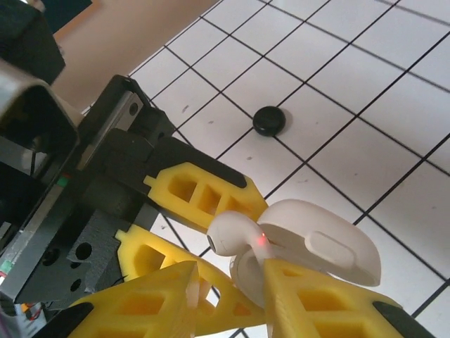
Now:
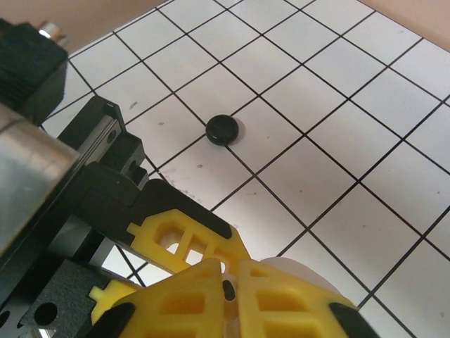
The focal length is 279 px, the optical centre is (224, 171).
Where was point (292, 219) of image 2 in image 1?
[347, 204]
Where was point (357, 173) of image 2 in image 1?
[422, 150]
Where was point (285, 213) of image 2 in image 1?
[340, 198]
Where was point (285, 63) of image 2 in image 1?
[331, 45]
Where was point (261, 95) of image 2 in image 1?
[307, 82]
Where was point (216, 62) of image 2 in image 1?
[260, 56]
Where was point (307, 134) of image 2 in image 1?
[360, 115]
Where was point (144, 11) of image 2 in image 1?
[190, 21]
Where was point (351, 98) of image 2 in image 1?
[409, 70]
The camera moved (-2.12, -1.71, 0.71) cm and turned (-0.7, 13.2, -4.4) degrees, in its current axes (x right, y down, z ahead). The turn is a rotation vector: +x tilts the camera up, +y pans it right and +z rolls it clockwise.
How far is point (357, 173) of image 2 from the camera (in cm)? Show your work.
In image 1: (422, 150)
Lens distortion: small
Corrected for the turn = (422, 150) rotated by (0.7, -13.2, 4.4) degrees = (339, 160)
Parallax in x = 339 - 357 = -18 px
Pixels from centre = 339 - 224 = 115 px
Depth = (focal length × move right - pixels from centre × move ahead) / parallax = (279 × (-2.12) - 115 × 0.71) / (-18) = (-591.48 - 81.65) / (-18) = -673.13 / (-18) = 37.4 cm
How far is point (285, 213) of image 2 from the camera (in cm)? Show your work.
In image 1: (340, 198)
Lens distortion: small
Corrected for the turn = (340, 198) rotated by (0.7, -13.2, 4.4) degrees = (268, 199)
Parallax in x = 268 - 285 = -17 px
Pixels from centre = 268 - 224 = 44 px
Depth = (focal length × move right - pixels from centre × move ahead) / parallax = (279 × (-2.12) - 44 × 0.71) / (-17) = (-591.48 - 31.24) / (-17) = -622.72 / (-17) = 36.6 cm
